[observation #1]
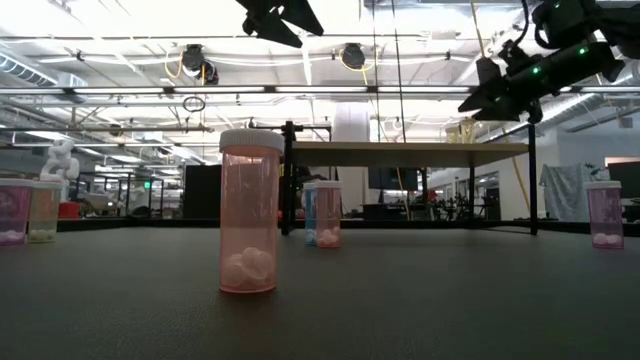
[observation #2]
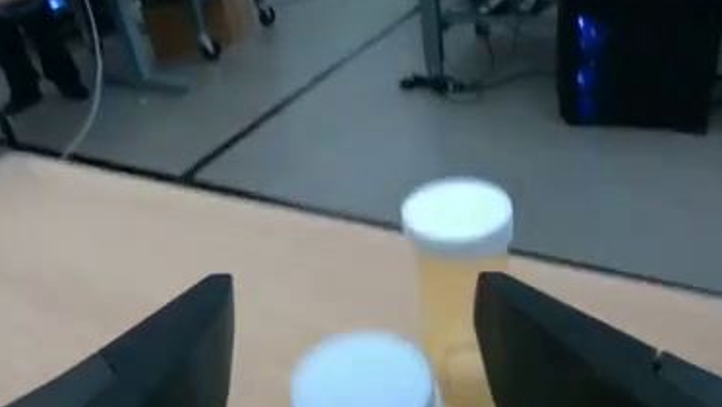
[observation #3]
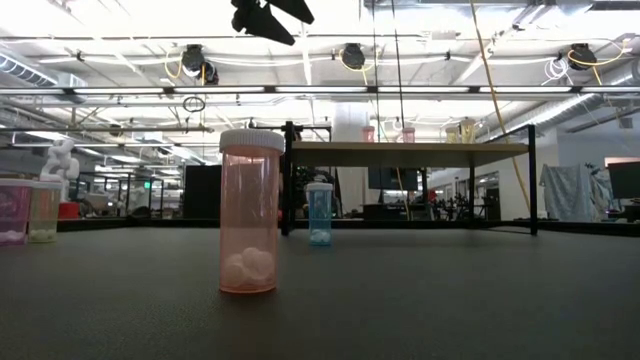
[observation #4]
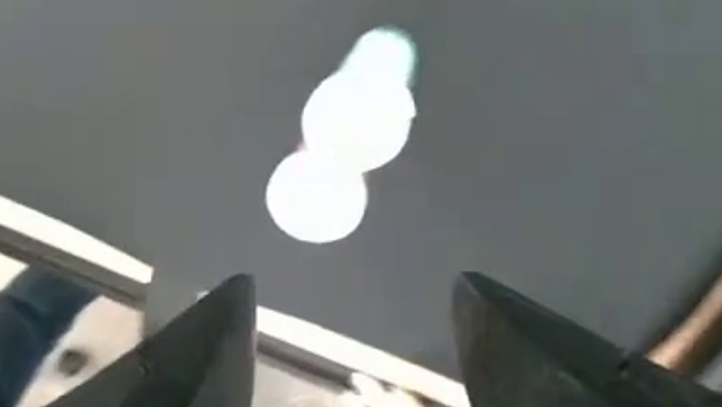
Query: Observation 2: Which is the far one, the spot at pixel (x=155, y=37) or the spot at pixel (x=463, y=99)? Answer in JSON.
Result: {"answer": "spot at pixel (x=155, y=37)"}
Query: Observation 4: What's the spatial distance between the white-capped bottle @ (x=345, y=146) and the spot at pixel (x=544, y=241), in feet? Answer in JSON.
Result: {"answer_ft": 0.4}
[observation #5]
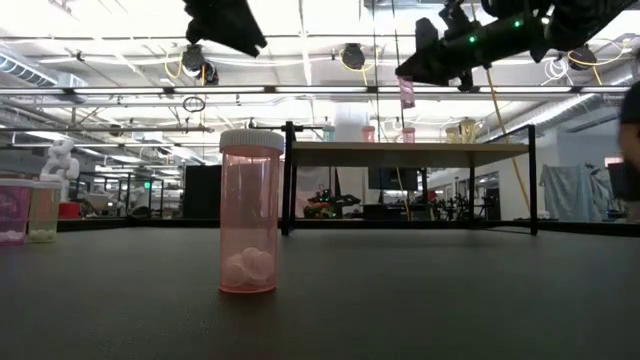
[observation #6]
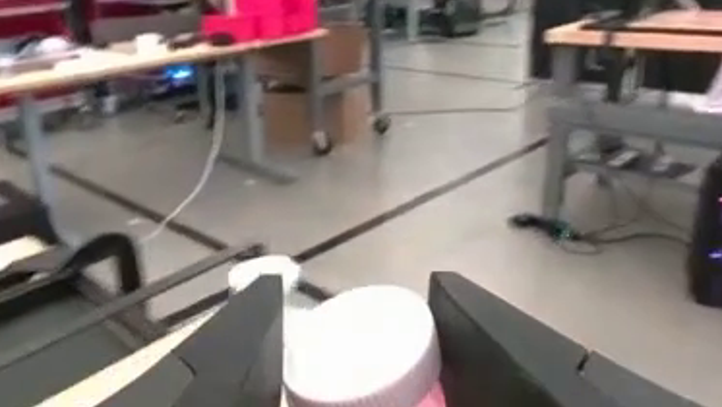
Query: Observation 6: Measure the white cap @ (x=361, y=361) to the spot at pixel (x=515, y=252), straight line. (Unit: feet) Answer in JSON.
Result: {"answer_ft": 8.4}
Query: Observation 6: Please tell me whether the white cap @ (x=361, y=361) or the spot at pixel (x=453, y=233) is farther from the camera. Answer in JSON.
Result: {"answer": "spot at pixel (x=453, y=233)"}
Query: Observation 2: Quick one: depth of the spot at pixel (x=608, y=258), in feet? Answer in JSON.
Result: {"answer_ft": 5.7}
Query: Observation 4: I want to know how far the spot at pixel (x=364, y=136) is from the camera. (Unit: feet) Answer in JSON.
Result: {"answer_ft": 0.5}
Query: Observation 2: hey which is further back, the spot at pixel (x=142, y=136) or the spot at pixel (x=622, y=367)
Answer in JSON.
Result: {"answer": "spot at pixel (x=142, y=136)"}
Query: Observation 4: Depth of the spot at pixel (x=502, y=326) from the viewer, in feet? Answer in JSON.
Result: {"answer_ft": 0.3}
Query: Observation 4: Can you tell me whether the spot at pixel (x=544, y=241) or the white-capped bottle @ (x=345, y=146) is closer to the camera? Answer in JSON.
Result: {"answer": "white-capped bottle @ (x=345, y=146)"}
